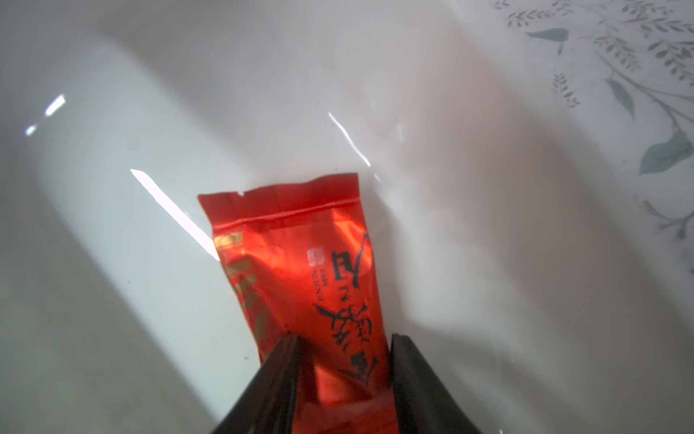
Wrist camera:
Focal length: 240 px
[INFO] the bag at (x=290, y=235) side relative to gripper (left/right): left
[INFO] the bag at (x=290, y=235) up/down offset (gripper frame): 4.0 cm up
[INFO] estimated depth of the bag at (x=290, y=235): 9.1 cm
